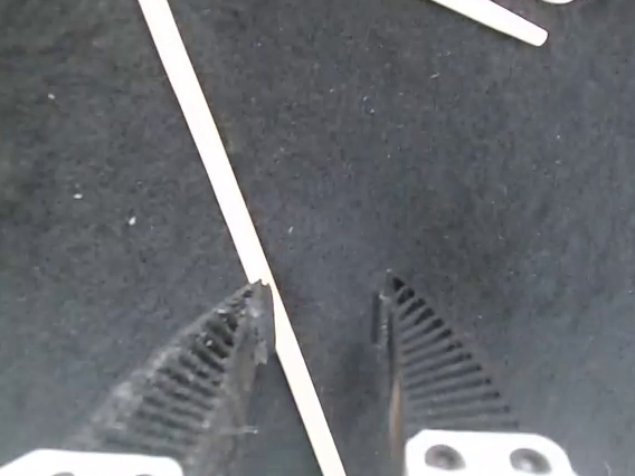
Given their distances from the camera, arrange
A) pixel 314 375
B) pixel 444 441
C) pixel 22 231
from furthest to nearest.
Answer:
1. pixel 314 375
2. pixel 22 231
3. pixel 444 441

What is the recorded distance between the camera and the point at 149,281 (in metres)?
0.12

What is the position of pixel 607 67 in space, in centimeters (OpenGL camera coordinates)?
(9.3, 5.5, -16.4)

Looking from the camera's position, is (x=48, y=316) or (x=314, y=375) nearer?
(x=48, y=316)

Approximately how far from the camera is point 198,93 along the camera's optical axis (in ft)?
0.39

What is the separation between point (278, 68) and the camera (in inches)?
4.97

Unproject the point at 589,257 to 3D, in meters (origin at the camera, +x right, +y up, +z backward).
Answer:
(0.089, -0.006, -0.167)

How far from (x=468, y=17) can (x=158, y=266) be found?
0.11m

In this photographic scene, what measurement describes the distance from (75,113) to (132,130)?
0.040 feet

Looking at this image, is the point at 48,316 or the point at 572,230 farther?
the point at 572,230

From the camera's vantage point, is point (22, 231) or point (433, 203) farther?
point (433, 203)

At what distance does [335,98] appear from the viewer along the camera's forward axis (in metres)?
0.13

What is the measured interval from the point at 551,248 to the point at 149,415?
129 millimetres

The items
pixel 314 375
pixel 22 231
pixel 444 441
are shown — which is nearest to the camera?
pixel 444 441

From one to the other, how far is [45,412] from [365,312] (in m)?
0.08

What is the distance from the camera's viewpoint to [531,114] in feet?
0.51

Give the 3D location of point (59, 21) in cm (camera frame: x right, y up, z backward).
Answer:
(-5.6, 4.7, -10.9)

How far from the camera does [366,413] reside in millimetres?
143

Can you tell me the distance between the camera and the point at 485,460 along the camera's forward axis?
0.08 m

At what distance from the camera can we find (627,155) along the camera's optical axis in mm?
169

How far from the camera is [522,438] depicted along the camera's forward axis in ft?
0.26

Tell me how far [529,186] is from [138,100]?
11.4 cm

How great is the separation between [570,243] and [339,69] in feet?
0.31
